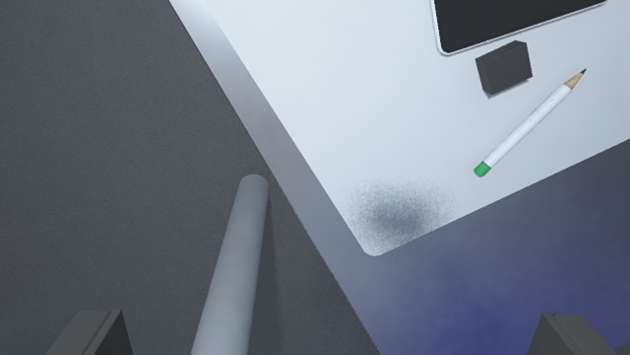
Taking depth into account, the marker seen at (528, 124) and the block seen at (504, 67) are 75 mm apart.
From the lens, the marker seen at (528, 124) is about 380 mm away.
The depth of the point at (386, 122) is 383 mm.
The point at (558, 72) appears at a camera distance of 368 mm.
Of the point at (130, 211) and the block seen at (504, 67), the one with the larger depth is the point at (130, 211).
From the viewpoint of this photo, the point at (111, 254) is 1190 mm away.
The point at (75, 223) sits 1130 mm from the camera.
The point at (484, 30) sits 338 mm from the camera.
